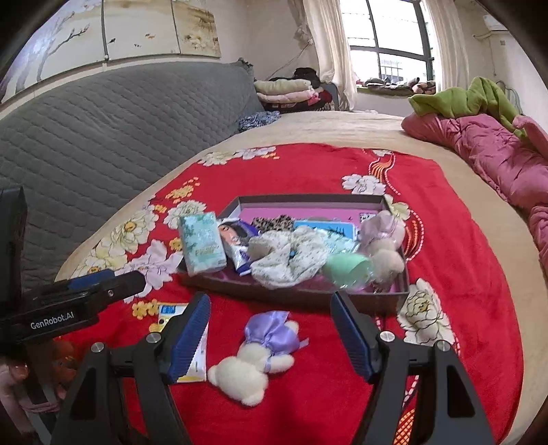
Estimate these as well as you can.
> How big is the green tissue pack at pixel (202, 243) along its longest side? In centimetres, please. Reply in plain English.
In real life, the green tissue pack at pixel (202, 243) is about 7.9cm long.
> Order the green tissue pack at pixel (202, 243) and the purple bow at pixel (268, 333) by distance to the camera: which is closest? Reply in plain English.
In the comparison between the green tissue pack at pixel (202, 243) and the purple bow at pixel (268, 333), the closer to the camera is the purple bow.
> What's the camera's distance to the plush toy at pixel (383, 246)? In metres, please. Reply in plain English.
The distance between the lens and the plush toy at pixel (383, 246) is 0.227m.
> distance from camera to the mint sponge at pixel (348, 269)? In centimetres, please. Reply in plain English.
The mint sponge at pixel (348, 269) has a depth from the camera of 19.6cm.
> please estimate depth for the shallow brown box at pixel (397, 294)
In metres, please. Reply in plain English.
From where the picture was taken, the shallow brown box at pixel (397, 294) is about 0.184m away.
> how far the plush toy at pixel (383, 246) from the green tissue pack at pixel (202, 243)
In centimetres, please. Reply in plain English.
The vector from the plush toy at pixel (383, 246) to the green tissue pack at pixel (202, 243) has a length of 22.3cm.
